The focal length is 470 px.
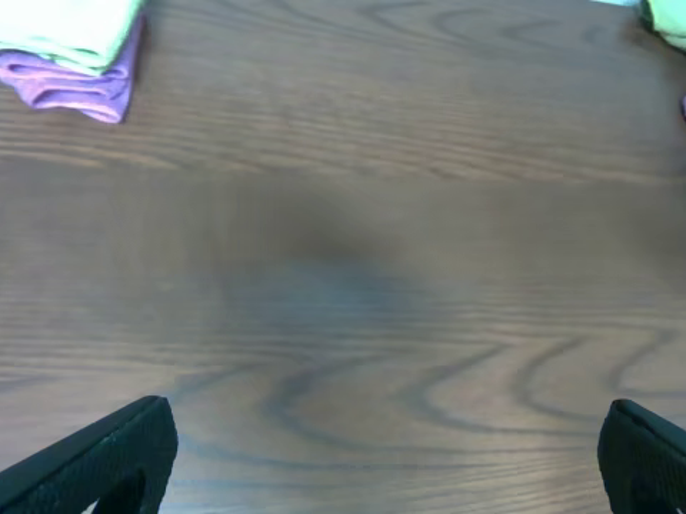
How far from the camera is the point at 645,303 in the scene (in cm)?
45.9

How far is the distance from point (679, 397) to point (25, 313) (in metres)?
0.568

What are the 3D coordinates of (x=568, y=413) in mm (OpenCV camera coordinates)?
(199, 139, 393)

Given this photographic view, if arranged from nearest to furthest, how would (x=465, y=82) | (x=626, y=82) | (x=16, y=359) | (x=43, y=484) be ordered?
(x=43, y=484)
(x=16, y=359)
(x=465, y=82)
(x=626, y=82)

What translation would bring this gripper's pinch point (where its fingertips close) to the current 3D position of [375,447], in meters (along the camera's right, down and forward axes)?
(0.018, 0.113, 0.261)

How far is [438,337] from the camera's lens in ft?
1.324

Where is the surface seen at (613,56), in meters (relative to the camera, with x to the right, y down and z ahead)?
(0.393, -0.292, 0.637)

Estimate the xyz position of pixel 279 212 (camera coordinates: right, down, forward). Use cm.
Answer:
(-5.7, -4.1, 43.1)

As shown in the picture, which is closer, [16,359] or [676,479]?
[676,479]

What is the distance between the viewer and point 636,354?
43.0 cm

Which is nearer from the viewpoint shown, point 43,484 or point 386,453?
point 43,484

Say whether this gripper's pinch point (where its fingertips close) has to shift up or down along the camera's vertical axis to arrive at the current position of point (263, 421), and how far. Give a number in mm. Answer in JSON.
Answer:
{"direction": "down", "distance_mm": 89}

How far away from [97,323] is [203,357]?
0.082 meters

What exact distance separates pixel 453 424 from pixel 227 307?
8.16 inches

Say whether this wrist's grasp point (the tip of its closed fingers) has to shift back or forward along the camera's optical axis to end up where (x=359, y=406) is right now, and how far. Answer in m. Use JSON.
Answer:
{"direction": "forward", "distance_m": 0.273}

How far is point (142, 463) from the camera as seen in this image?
8.7 centimetres

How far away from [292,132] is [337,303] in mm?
186

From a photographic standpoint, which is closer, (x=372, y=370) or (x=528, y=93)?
(x=372, y=370)

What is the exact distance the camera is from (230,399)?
1.166 feet

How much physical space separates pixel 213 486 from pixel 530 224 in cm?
37.7

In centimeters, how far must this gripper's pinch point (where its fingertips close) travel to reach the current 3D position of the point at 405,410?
29.4

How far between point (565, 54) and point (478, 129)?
0.734ft

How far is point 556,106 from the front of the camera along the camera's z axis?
56.5 cm

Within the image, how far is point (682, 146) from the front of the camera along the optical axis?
0.581 metres

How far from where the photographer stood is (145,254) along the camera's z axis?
0.393 m

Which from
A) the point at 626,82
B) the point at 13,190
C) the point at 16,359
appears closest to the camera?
the point at 16,359

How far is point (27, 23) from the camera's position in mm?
388
